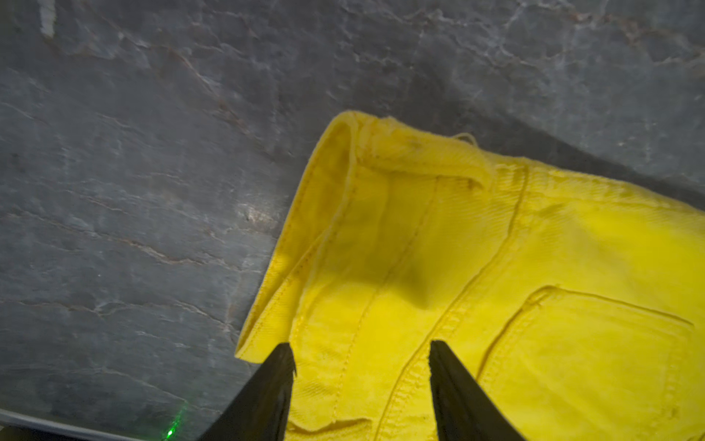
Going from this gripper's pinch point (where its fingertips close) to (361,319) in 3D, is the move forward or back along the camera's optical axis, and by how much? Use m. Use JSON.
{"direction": "forward", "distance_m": 0.033}

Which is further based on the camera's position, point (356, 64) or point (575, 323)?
point (575, 323)

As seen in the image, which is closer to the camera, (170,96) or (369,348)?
(170,96)

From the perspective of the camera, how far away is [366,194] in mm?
108

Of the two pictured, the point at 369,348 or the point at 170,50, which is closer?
the point at 170,50

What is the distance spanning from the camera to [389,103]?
106mm

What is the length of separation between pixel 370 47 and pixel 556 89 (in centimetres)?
8.2

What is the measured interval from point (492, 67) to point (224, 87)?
0.11 metres

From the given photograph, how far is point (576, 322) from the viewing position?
12.7 cm

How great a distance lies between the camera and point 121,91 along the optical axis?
3.94 inches

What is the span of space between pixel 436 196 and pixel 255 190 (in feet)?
0.28

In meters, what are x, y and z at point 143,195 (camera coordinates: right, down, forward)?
(-0.099, -0.010, 0.116)

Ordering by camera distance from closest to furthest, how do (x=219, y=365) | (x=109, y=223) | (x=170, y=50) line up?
1. (x=170, y=50)
2. (x=109, y=223)
3. (x=219, y=365)

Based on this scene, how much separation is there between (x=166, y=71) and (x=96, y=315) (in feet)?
0.44

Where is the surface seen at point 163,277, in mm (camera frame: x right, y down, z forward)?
(-102, 30, 132)

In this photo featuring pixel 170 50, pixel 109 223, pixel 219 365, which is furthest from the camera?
pixel 219 365

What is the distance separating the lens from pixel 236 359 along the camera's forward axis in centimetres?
15.4

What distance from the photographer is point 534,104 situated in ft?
0.35

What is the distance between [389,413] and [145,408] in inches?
6.47

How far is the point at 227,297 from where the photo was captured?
0.14 metres

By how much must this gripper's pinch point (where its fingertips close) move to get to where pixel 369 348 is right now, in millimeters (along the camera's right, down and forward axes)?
(8, 16, 39)

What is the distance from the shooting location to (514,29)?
98mm

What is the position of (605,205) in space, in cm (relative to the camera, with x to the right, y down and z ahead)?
(11.4, -0.5, 11.2)

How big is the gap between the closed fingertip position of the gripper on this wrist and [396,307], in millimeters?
39

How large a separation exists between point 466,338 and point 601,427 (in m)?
0.12

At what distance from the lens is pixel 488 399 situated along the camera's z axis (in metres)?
0.07

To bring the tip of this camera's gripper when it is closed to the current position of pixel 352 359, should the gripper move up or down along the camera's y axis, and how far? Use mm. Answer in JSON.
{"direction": "down", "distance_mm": 22}
